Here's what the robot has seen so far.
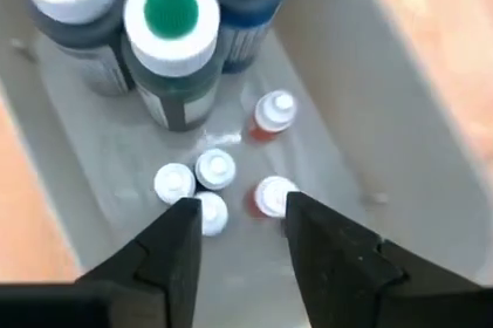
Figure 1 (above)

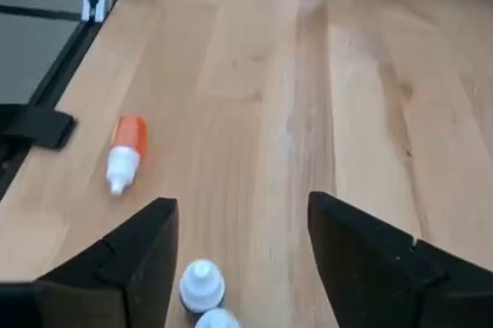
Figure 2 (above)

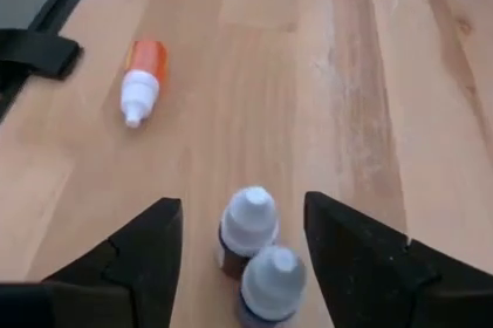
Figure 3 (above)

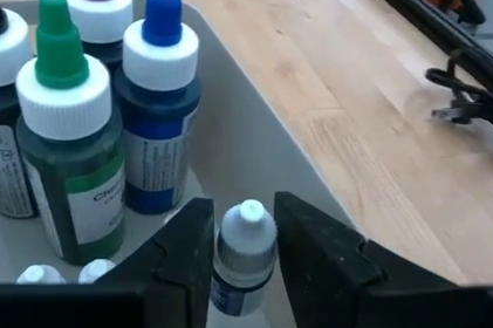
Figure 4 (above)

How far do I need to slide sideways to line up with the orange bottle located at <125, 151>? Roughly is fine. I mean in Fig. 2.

Left: 56mm.

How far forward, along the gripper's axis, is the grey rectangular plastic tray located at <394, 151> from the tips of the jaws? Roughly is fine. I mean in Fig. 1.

51mm.

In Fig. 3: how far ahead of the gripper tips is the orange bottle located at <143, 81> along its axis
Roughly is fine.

76mm.

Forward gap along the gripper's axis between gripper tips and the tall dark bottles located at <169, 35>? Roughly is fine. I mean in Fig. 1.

11mm.

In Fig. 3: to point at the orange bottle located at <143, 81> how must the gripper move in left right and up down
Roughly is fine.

Left: 40mm; up: 20mm.

